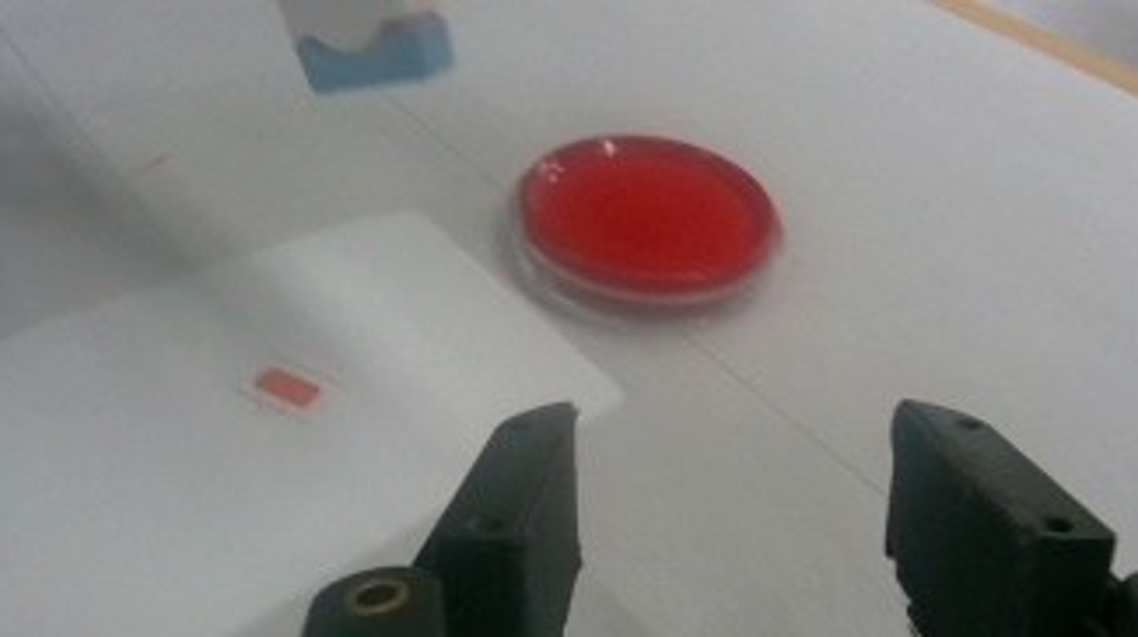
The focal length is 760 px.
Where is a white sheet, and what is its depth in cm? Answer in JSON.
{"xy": [152, 488], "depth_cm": 15.5}
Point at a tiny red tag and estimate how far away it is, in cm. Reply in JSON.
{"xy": [288, 386], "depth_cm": 17.7}
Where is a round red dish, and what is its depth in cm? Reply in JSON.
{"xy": [649, 215], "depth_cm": 22.0}
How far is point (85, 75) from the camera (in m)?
0.256
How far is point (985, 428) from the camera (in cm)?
9.1
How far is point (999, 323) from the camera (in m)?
0.227
